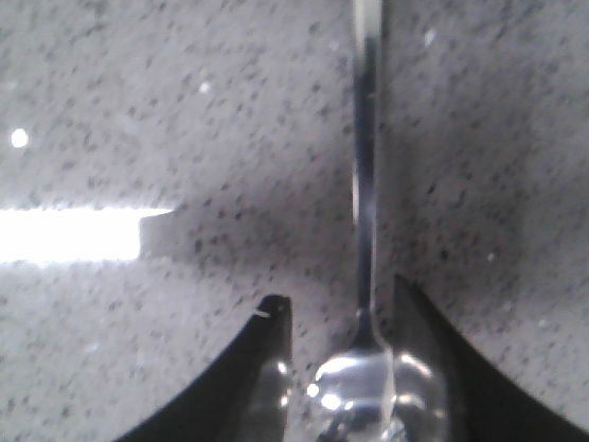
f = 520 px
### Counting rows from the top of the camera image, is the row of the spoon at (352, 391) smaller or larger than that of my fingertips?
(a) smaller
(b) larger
b

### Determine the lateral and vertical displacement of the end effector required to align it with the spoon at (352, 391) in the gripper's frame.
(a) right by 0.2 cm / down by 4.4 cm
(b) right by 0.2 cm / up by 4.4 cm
a

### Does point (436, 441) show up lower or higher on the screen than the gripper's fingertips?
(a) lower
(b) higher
a

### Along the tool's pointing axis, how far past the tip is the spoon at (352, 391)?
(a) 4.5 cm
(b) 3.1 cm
b

